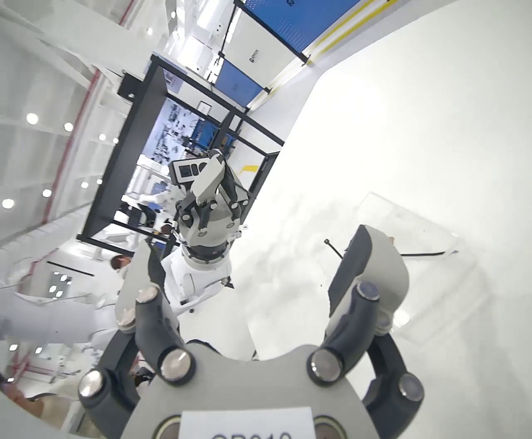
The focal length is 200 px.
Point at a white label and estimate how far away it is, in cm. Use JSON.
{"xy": [279, 422], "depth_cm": 4.7}
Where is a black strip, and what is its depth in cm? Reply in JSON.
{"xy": [65, 267], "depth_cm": 313.0}
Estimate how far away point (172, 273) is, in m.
0.326
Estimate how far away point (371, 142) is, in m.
0.284
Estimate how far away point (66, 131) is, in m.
3.262
